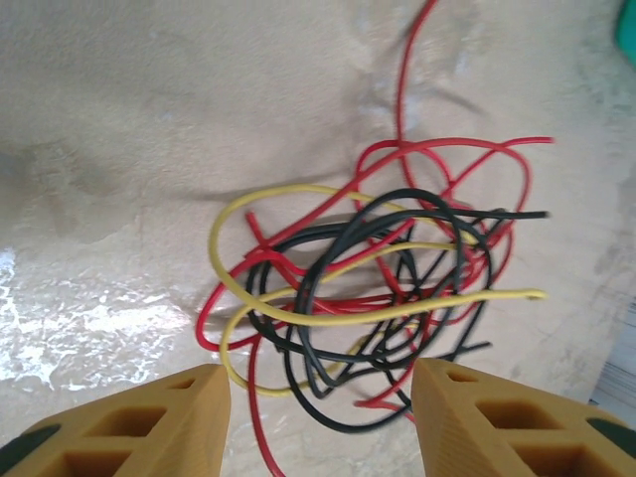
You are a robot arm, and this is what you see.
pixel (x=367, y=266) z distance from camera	20.4 centimetres
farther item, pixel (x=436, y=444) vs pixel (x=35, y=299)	Pixel (x=35, y=299)
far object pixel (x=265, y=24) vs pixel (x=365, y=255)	Pixel (x=365, y=255)
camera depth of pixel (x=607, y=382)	63.1 centimetres
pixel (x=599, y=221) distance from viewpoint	38.3 centimetres
